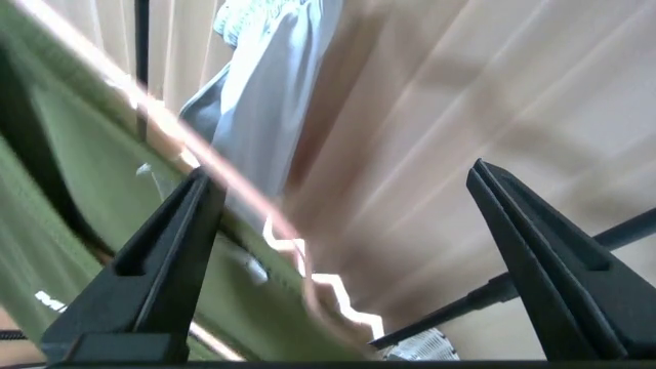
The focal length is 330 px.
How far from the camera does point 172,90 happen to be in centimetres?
109.1
